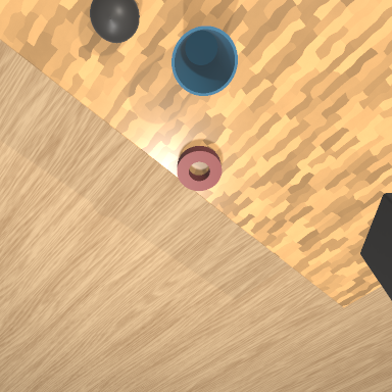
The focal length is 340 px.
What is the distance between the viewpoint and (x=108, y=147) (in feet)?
3.755

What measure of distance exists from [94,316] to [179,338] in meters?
0.430

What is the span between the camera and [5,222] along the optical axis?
4.269 ft

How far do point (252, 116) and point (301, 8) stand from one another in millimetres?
140

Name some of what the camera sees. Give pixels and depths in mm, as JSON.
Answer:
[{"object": "ball", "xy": [115, 18], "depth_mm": 364}, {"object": "cup", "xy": [204, 60], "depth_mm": 439}]

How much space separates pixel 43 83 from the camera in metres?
1.028

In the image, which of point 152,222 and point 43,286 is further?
point 43,286

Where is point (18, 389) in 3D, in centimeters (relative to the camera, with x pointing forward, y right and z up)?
(191.6, -103.3, -112.8)

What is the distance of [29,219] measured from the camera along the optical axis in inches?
50.90

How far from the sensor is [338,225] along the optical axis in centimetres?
58.4

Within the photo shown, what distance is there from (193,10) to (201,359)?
5.698ft

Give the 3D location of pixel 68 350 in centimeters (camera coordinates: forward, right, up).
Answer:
(172.8, -66.8, -80.6)

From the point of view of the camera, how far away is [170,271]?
4.739 feet

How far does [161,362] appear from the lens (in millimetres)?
1785

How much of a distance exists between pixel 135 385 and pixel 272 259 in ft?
3.748

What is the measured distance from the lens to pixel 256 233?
0.590 metres

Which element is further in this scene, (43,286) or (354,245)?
(43,286)
